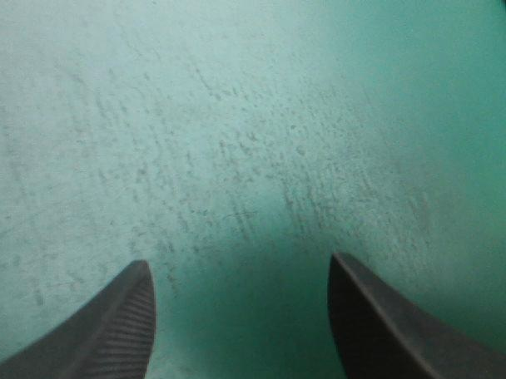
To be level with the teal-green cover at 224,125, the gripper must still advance 24.1cm.
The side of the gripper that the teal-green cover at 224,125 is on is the left.
